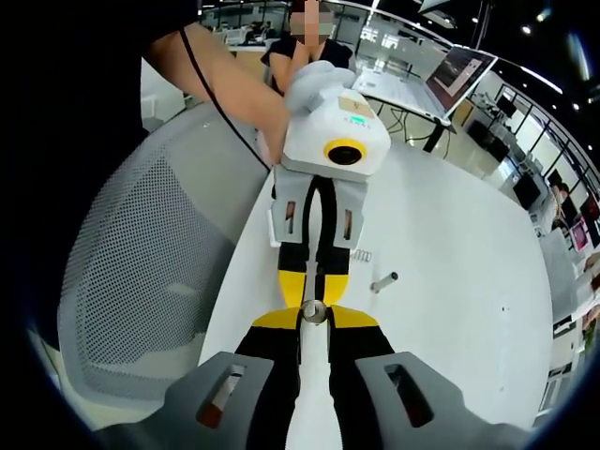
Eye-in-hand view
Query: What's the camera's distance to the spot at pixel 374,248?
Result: I'd say 307mm.
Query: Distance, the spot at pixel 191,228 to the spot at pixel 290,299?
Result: approx 168mm
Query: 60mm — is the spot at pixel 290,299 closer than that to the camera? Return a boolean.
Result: false
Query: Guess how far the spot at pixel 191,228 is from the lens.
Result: Close to 228mm.
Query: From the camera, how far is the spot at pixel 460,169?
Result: 537mm.
